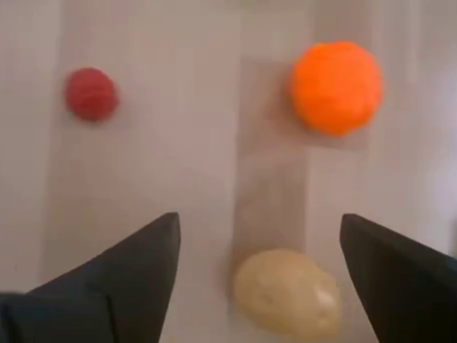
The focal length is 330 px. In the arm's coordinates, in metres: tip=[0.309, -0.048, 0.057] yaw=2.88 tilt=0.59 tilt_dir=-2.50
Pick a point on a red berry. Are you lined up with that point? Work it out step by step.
Red berry: at (90, 94)
Where the gripper would land: (195, 221)
Error right in the image ~ -0.054 m
Error up in the image ~ 0.055 m
Image right, in the arm's axes = (cos(yaw), sin(yaw)) = (cos(2.88), sin(2.88)) = (-0.966, 0.259)
Image up, in the arm's axes = (-sin(yaw), cos(yaw)) = (-0.259, -0.966)
Move = error right * image right + error up * image up = -0.054 * (-0.966, 0.259) + 0.055 * (-0.259, -0.966) = (0.038, -0.067) m
New position = tip + move = (0.309, -0.048) + (0.038, -0.067) = (0.347, -0.115) m
Length of the move = sqrt(0.038**2 + (-0.067)**2) = 0.077 m
Lined up (within 0.02 m)? 0.077 >= 0.02, so no
